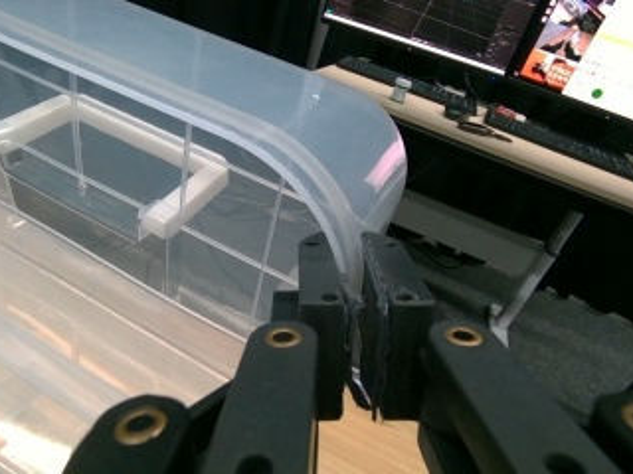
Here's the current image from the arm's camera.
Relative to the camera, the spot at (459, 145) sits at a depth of 94 cm.
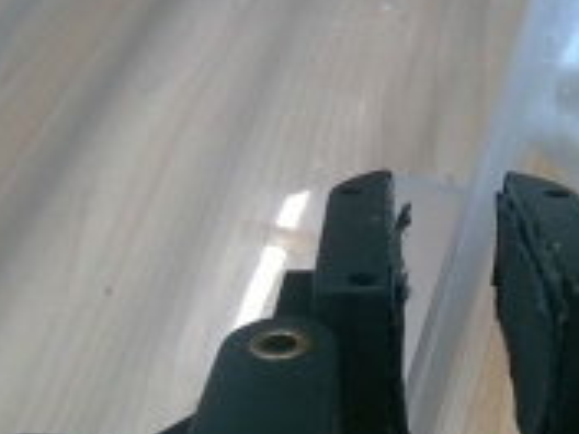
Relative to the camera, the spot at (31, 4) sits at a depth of 32 cm.
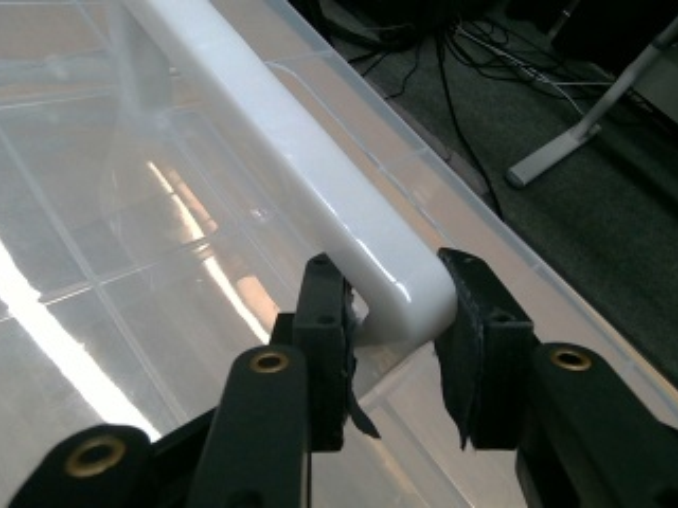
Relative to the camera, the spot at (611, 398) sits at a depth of 6 cm.
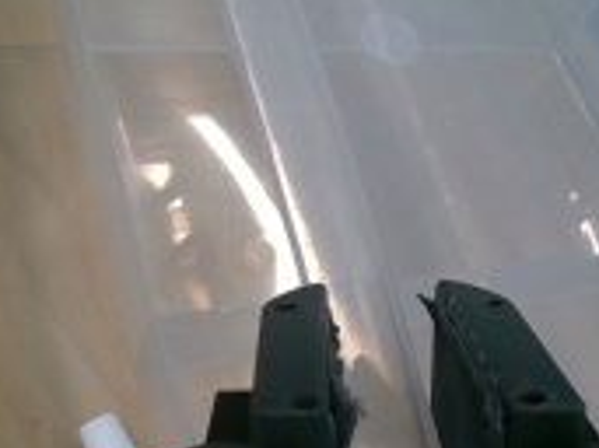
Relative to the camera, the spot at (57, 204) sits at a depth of 29 cm.
